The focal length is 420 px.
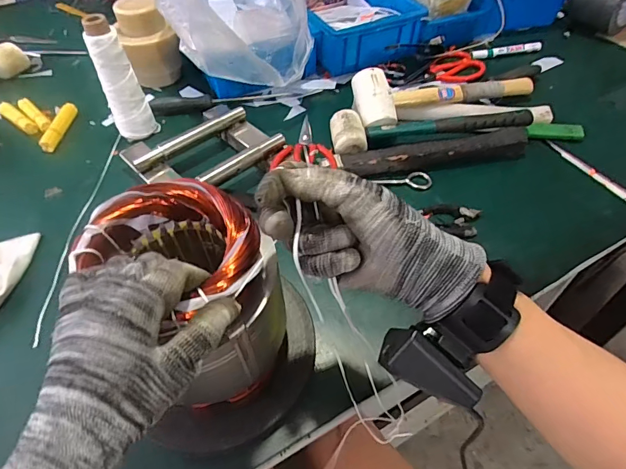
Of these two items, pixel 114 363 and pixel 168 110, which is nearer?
pixel 114 363

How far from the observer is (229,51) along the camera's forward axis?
58.6cm

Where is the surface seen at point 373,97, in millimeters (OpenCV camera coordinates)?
(86, -197, 596)

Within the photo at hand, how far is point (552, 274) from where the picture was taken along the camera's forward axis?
0.48 metres

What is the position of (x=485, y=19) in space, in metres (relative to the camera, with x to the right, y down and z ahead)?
(0.318, -0.396, 0.766)

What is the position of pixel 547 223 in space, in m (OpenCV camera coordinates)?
(0.293, -0.014, 0.518)

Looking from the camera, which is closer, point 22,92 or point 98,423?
point 98,423

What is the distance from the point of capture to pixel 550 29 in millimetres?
822

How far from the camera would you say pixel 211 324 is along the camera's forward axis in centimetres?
25.1

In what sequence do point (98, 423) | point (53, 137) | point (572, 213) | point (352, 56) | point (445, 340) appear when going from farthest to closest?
point (352, 56), point (53, 137), point (572, 213), point (445, 340), point (98, 423)

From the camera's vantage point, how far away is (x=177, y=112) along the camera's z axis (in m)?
0.66

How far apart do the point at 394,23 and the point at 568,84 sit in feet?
1.18

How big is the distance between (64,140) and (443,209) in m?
0.56

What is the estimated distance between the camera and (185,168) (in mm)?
603

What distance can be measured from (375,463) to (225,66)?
1.891ft

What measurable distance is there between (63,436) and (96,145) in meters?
0.53

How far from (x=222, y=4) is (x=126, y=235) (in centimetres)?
57.9

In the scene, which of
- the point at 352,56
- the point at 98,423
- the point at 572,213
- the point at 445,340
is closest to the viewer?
the point at 98,423

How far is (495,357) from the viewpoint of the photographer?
0.28 metres

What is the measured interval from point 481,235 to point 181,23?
494 mm

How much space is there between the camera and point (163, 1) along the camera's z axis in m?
0.57

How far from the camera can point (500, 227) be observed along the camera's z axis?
517mm

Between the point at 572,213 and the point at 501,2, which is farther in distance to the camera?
the point at 501,2
